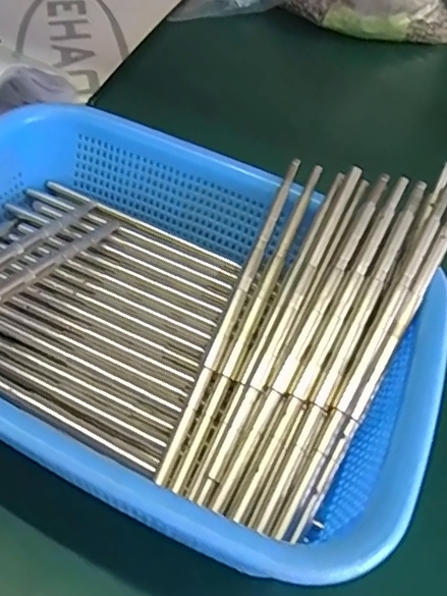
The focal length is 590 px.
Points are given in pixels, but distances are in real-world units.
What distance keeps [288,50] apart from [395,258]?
437mm

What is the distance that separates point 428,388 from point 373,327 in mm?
40

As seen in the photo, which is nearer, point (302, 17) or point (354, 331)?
point (354, 331)

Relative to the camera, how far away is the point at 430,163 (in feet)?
2.42

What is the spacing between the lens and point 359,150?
727 millimetres

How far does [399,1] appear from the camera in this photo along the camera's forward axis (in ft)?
2.03

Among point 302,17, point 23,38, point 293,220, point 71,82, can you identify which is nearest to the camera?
point 293,220

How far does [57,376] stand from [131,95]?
340mm

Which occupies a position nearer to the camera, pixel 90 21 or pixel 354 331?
pixel 354 331

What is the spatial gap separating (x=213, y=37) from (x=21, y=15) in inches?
8.26

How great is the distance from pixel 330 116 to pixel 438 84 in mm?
129

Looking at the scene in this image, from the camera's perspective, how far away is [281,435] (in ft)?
0.96

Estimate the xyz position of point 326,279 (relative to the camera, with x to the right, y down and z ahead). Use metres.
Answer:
(0.054, -0.011, 0.322)

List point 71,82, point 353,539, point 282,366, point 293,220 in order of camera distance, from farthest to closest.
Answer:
1. point 71,82
2. point 293,220
3. point 282,366
4. point 353,539

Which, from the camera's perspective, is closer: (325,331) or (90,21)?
(325,331)

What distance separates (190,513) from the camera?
23.5 centimetres

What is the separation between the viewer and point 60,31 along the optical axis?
569mm

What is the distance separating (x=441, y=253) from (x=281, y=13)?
45.4 cm

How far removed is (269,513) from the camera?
0.921 ft

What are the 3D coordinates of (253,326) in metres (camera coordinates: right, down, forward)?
(0.015, 0.014, 0.320)

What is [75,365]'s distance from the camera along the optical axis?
0.33m

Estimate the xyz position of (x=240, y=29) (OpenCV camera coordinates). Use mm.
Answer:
(21, -308, 651)

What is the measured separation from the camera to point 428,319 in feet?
1.03
